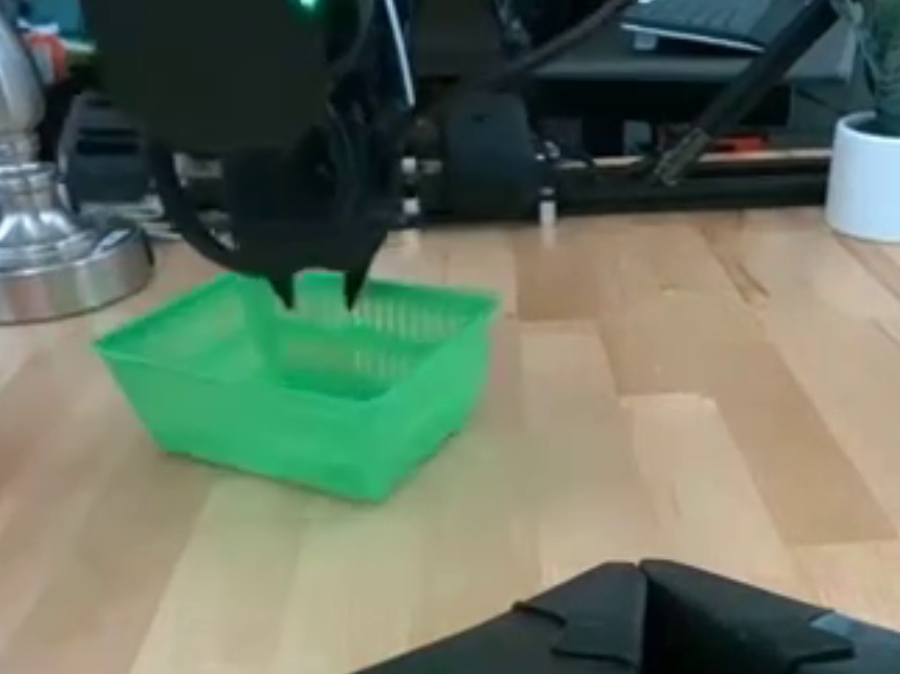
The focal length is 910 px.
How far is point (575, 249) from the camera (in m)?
0.674
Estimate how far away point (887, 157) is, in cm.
68.9
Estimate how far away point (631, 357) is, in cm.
51.5
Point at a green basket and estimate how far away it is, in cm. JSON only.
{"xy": [316, 357], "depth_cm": 47.6}
